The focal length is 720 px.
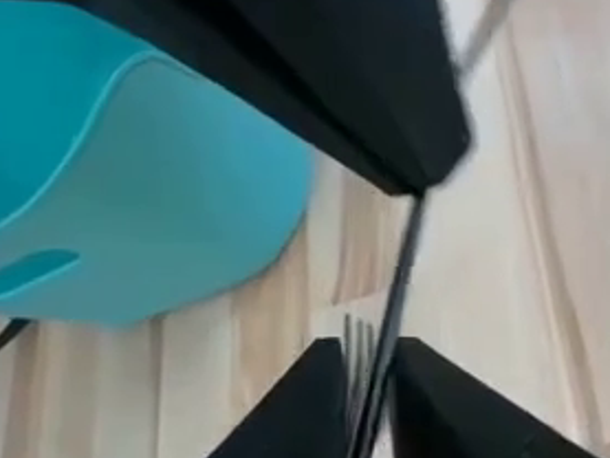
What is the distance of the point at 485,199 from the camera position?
25.3cm

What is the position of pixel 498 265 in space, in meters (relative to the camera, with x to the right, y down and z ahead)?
(0.066, 0.012, 0.242)

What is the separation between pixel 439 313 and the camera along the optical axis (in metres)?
0.249

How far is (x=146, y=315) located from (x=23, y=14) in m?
0.197

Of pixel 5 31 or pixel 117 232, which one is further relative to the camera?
pixel 5 31

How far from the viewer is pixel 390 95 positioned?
95 millimetres

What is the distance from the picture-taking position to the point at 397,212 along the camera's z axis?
0.276 m

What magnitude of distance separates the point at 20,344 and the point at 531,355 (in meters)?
0.302

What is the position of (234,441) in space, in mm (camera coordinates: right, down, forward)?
(-7, 21, 71)

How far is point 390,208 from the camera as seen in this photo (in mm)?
278

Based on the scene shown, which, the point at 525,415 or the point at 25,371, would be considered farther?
the point at 25,371

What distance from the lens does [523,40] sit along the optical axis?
0.874 feet

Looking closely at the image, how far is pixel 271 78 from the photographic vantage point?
0.327 feet

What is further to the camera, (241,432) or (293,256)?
(293,256)

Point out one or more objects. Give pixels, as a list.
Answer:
- fork (364,333)

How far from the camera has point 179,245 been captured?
266 millimetres

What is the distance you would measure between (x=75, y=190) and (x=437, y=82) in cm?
14.5
